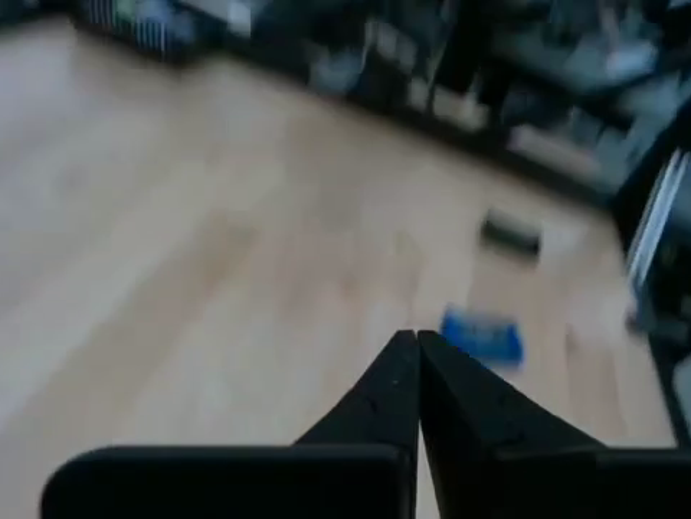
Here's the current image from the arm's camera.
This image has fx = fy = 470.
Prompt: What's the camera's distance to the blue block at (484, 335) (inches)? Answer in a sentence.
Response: The camera sees the blue block at (484, 335) at a depth of 14.1 inches.

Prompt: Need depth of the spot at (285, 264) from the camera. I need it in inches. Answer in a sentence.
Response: In camera coordinates, the spot at (285, 264) has a depth of 14.6 inches.

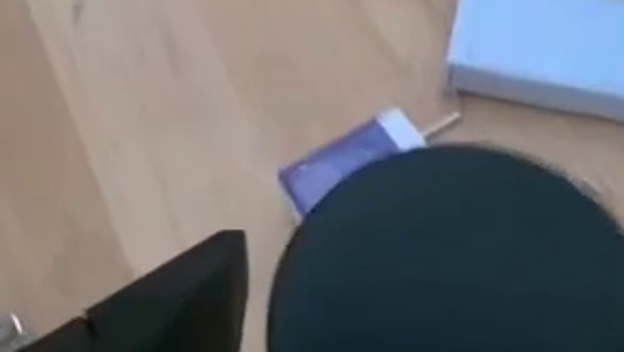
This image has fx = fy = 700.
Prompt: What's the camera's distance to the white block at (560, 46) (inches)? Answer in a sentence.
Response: The camera sees the white block at (560, 46) at a depth of 7.4 inches.

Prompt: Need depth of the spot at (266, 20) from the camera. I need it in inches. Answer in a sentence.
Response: In camera coordinates, the spot at (266, 20) has a depth of 8.6 inches.

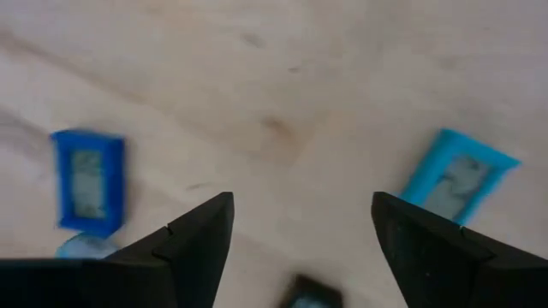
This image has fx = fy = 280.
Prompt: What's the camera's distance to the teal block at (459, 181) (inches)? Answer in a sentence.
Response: The camera sees the teal block at (459, 181) at a depth of 5.6 inches.

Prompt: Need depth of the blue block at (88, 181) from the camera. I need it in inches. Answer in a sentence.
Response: In camera coordinates, the blue block at (88, 181) has a depth of 6.8 inches.

